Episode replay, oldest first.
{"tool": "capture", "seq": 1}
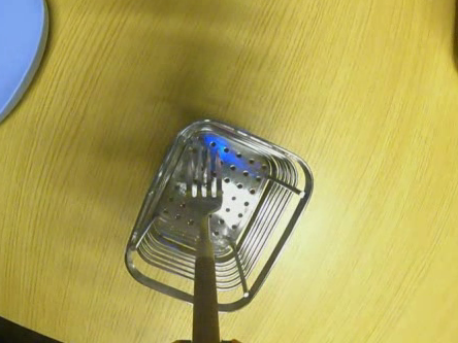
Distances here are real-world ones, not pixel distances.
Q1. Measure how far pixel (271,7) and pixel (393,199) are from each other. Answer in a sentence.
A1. The distance is about 224 millimetres.

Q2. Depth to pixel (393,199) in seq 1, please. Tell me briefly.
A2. About 283 millimetres from the camera.

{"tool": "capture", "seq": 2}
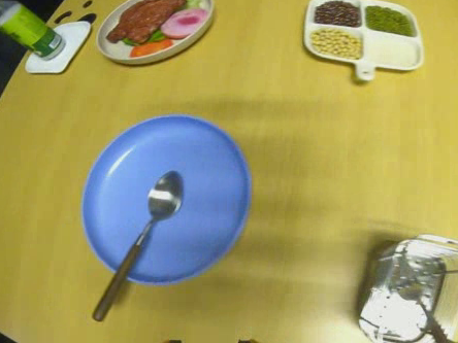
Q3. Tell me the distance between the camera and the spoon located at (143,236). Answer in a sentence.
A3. I'd say 356 millimetres.

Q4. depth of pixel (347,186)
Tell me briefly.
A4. 347 millimetres.

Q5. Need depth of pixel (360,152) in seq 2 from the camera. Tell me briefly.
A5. Close to 357 millimetres.

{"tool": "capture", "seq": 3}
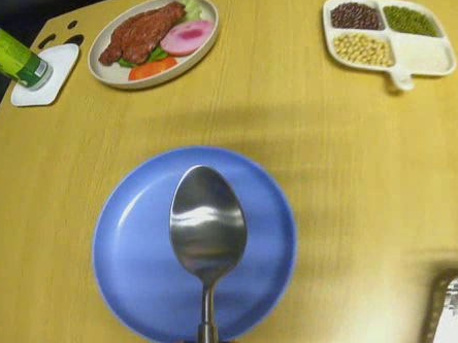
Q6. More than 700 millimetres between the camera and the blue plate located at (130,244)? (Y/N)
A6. N

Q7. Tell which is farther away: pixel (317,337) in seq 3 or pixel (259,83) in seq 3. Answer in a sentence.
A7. Pixel (259,83) in seq 3, it's more distant.

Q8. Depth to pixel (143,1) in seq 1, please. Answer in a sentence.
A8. Pixel (143,1) in seq 1 sits about 261 millimetres away.

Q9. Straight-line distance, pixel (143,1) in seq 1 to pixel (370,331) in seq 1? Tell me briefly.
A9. Roughly 430 millimetres.

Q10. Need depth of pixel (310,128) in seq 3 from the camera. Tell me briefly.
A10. 348 millimetres or so.

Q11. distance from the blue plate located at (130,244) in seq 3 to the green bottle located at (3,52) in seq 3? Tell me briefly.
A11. ~412 millimetres

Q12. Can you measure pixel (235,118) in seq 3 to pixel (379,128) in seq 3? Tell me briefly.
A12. 158 millimetres or so.

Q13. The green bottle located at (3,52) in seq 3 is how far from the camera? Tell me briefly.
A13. 421 millimetres.

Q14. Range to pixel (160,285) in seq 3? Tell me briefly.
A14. Somewhere near 311 millimetres.

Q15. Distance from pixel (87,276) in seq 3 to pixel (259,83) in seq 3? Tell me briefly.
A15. approx 330 millimetres

